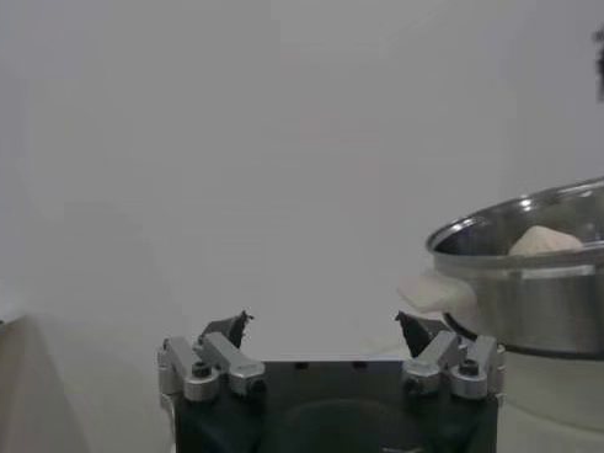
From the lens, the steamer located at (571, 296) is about 25.3 cm away.
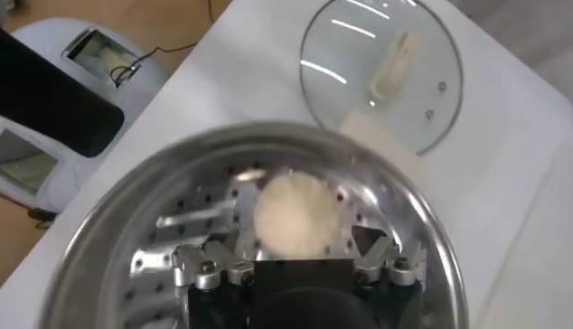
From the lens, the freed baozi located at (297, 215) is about 24.5 cm away.
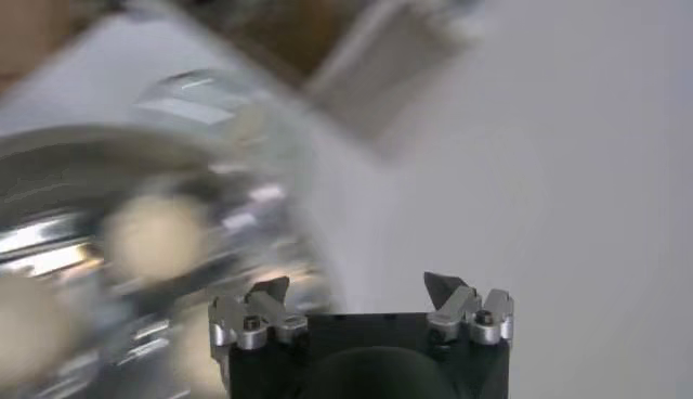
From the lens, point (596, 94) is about 46.1 cm away.
